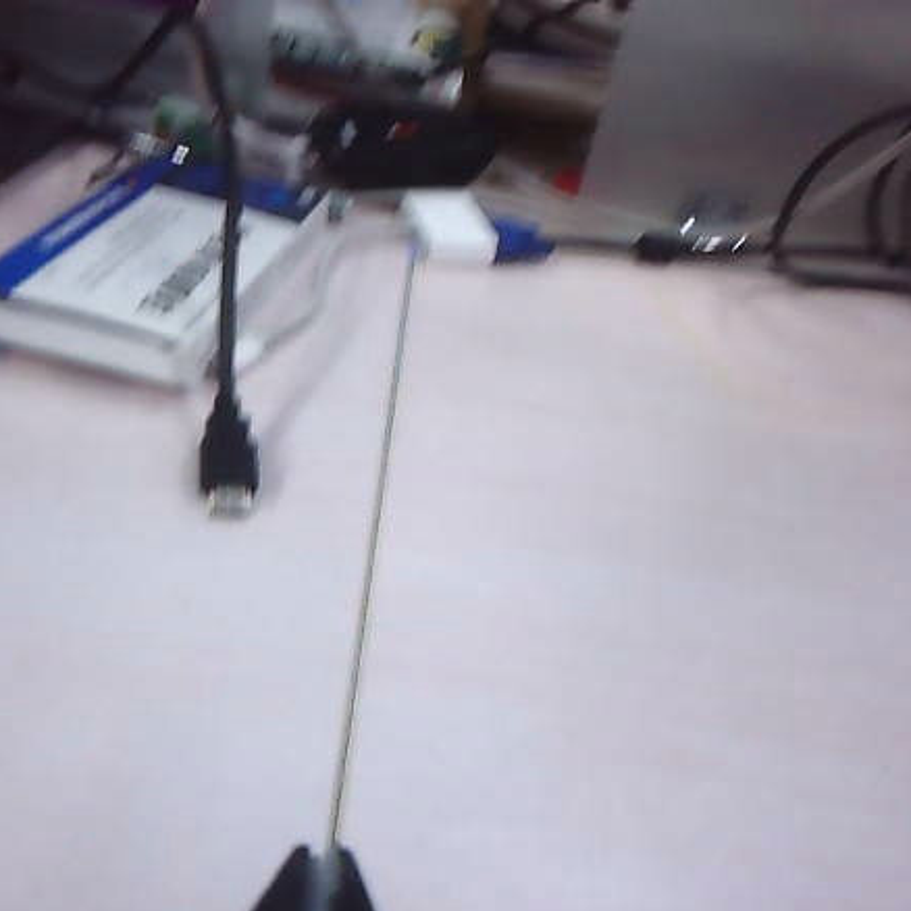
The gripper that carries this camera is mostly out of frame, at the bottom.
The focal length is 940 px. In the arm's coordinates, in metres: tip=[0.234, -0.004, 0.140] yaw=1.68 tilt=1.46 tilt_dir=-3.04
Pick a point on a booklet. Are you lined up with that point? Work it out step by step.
Booklet: pixel (146, 263)
Going straight down, the gripper lands: below the picture
Error right in the picture ≈ -0.100 m
Error up in the picture ≈ 0.333 m
Picture right, in the arm's axes = (cos(yaw), sin(yaw)) = (cos(1.68), sin(1.68)) = (-0.109, 0.994)
Picture up, in the arm's axes = (-sin(yaw), cos(yaw)) = (-0.994, -0.109)
Move = error right * picture right + error up * picture up = -0.100 * (-0.109, 0.994) + 0.333 * (-0.994, -0.109) = (-0.320, -0.136) m
Goal = tip + move = (0.234, -0.004) + (-0.320, -0.136) = (-0.086, -0.140) m
Distance to move = sqrt((-0.320)^2 + (-0.136)^2) = 0.348 m
Lined up (within 0.02 m)? 0.348 >= 0.02, so no
